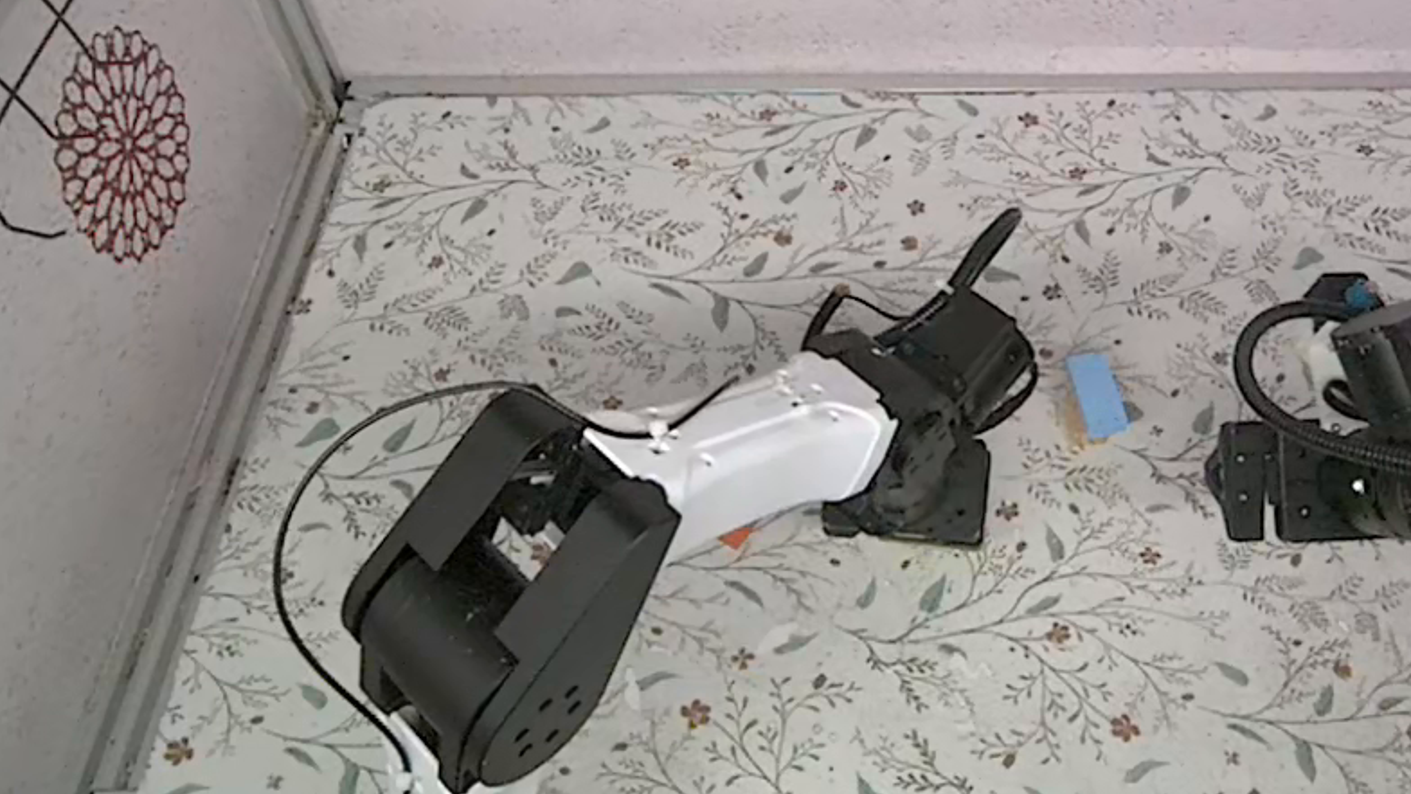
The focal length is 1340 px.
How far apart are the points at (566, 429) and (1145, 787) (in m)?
0.511
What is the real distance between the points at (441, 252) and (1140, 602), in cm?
62.7
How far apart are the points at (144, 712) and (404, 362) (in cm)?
29.0
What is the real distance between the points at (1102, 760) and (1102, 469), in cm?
21.1
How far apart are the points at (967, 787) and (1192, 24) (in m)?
0.711
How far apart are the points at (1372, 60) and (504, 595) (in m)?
1.010
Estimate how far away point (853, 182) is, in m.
1.172
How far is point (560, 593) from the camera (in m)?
0.501
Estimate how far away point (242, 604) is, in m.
0.922
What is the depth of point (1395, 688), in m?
0.886
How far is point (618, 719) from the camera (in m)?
0.874
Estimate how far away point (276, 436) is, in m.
1.013
